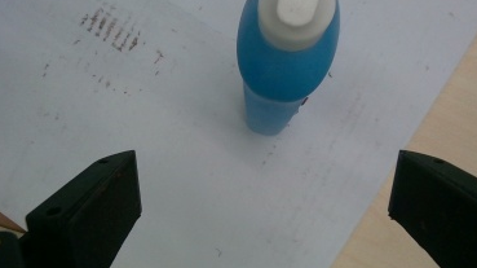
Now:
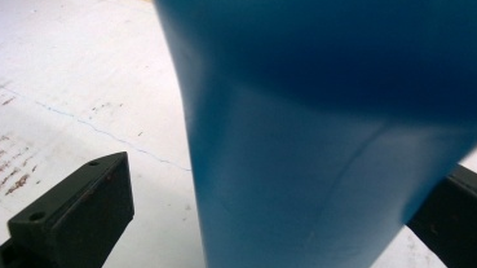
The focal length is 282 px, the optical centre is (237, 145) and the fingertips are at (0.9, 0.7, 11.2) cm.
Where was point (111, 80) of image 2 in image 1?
out of view
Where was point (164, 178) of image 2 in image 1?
[219, 44]
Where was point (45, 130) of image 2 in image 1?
[136, 2]
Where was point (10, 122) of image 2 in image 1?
out of view
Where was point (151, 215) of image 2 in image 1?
[210, 67]
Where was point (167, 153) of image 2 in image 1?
[219, 25]
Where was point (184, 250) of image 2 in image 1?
[231, 89]
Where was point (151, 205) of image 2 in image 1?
[210, 61]
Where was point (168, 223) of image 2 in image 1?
[221, 73]
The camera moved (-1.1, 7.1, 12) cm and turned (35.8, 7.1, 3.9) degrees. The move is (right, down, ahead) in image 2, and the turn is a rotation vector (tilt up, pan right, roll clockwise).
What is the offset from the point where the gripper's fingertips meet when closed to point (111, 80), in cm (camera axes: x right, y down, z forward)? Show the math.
In image 1: out of view, so can't triangulate
Estimated depth: about 26.5 cm
Right of the camera = (x - centre x) * depth / focal length = (111 - 237) * 26.5 / 282 = -11.8 cm
Down from the camera = (y - centre y) * depth / focal length = (80 - 145) * 26.5 / 282 = -6.1 cm
Offset = (right, down, depth) - fingertips = (-11.8, -6.1, 26.5) - (0.9, 0.7, 11.2) = (-12.7, -6.8, 15.3) cm
Would the fingertips close on that exact spot? no
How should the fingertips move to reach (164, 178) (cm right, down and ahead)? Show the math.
In image 1: (219, 44)
Lens distortion: small
Corrected for the turn = (219, 44) rotated by (-35.8, -7.1, -3.9) degrees = (182, 229)
Parallax in y = 229 - 178 = 51 px
Pixels from centre = 229 - 145 = 84 px
Depth = (focal length * move down - pixels from centre * move ahead) / parallax = (282 * 7.1 - 84 * 12) / 51 = (2002.2 - 1008) / 51 = 994.2 / 51 = 19.5 cm
Right of the camera = (x - centre x) * depth / focal length = (164 - 237) * 19.5 / 282 = -5.0 cm
Down from the camera = (y - centre y) * depth / focal length = (178 - 145) * 19.5 / 282 = 2.3 cm
Offset = (right, down, depth) - fingertips = (-5.0, 2.3, 19.5) - (0.9, 0.7, 11.2) = (-5.9, 1.6, 8.3) cm
Would the fingertips close on that exact spot? no
